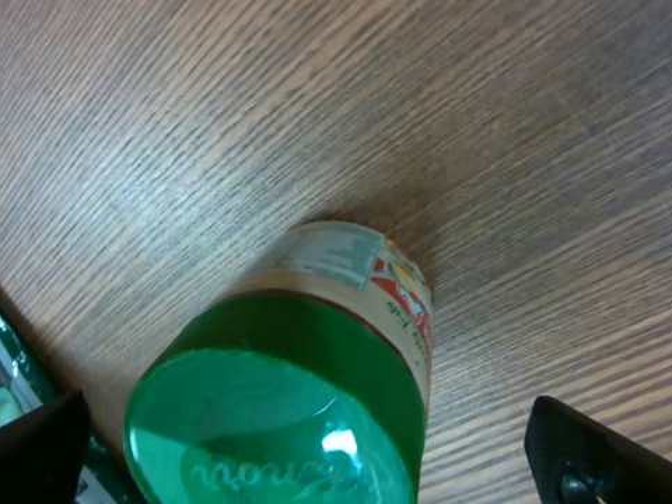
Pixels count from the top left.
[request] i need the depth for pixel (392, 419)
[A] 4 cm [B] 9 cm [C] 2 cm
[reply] [B]
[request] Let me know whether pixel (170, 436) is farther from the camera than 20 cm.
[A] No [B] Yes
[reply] [A]
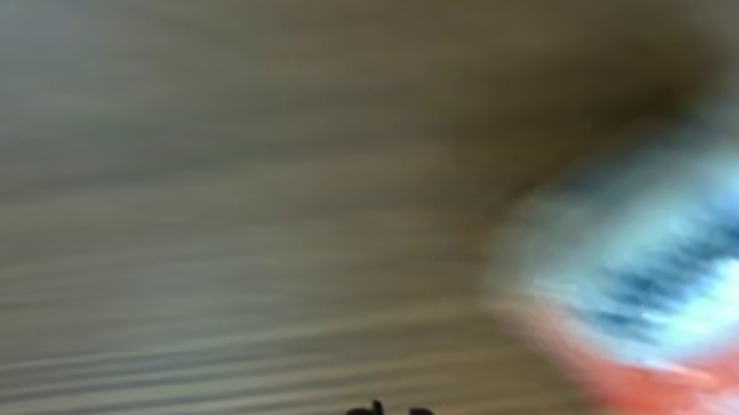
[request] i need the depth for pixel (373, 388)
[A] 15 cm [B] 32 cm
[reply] [A]
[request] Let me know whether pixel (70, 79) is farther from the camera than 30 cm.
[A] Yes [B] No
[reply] [B]
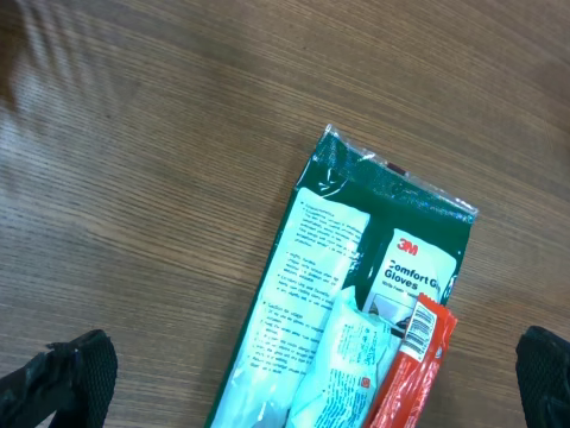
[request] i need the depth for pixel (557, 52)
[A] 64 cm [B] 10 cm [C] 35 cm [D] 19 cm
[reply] [C]
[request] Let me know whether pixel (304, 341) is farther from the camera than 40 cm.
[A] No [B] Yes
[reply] [A]
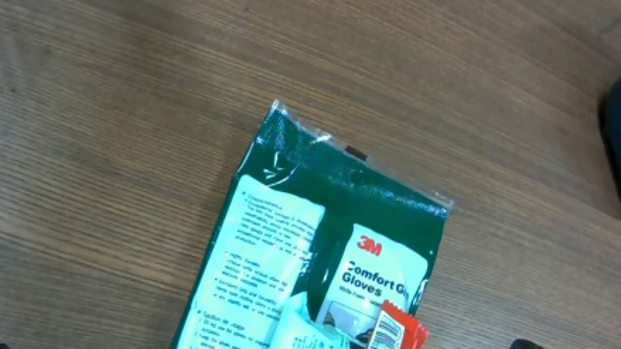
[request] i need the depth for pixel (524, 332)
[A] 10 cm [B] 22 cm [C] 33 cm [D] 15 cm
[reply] [C]
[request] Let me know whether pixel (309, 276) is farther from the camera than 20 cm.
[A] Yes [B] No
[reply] [A]
